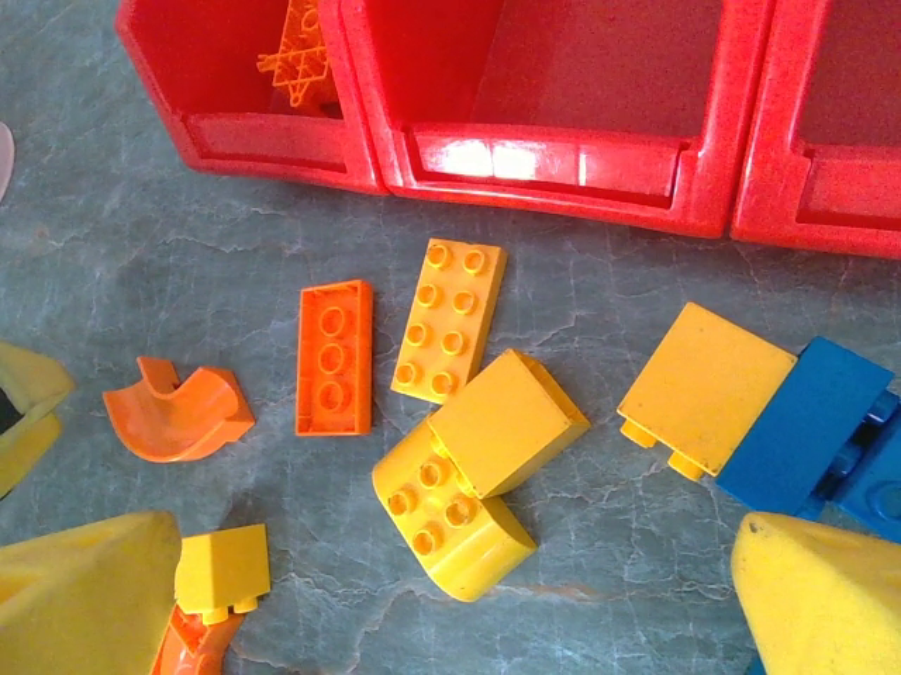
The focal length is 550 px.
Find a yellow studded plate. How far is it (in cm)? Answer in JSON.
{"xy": [451, 317], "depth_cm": 21.3}
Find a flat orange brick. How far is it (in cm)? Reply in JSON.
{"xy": [335, 356], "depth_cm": 23.5}
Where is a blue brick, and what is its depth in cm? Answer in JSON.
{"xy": [810, 422], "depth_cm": 14.0}
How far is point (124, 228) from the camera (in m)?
0.327
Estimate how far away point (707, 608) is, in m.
0.169
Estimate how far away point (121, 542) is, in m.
0.078
